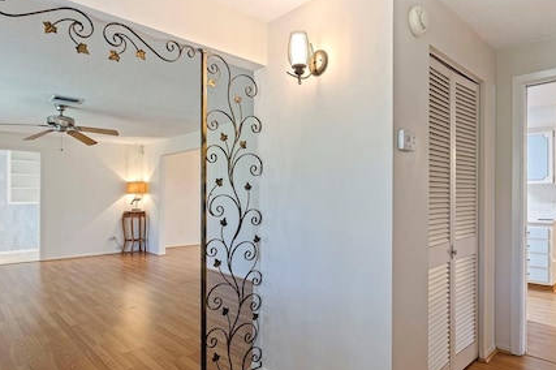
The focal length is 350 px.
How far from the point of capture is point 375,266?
6.26ft

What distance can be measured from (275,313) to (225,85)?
2.56 meters

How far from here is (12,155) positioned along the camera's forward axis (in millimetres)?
7509

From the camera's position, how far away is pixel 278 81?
8.43ft

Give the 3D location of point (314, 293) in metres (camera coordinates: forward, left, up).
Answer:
(2.26, -0.24, -0.70)

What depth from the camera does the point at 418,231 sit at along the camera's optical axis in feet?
6.73

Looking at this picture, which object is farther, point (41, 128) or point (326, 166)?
point (41, 128)

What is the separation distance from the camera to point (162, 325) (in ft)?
11.8

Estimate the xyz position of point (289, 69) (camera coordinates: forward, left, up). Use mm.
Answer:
(2482, -85, 796)

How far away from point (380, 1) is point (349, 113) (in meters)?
0.61

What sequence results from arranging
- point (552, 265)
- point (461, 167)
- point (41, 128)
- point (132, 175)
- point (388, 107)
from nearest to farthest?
point (388, 107) < point (461, 167) < point (552, 265) < point (41, 128) < point (132, 175)

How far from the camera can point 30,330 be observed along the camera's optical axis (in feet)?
11.3

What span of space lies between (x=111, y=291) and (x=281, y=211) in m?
3.57

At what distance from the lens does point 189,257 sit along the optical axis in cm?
756

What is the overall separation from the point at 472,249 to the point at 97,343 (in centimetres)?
329

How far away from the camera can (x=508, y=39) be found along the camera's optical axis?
2.87 m

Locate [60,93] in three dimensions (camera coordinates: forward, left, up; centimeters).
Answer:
(423, 256, 108)

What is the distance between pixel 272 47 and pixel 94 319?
3291mm

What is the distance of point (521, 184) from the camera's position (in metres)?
2.92

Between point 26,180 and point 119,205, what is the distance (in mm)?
1946

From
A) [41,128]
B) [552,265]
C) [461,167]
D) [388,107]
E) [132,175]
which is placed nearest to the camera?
[388,107]

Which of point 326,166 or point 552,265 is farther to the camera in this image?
point 552,265

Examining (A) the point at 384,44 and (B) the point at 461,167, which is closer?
(A) the point at 384,44
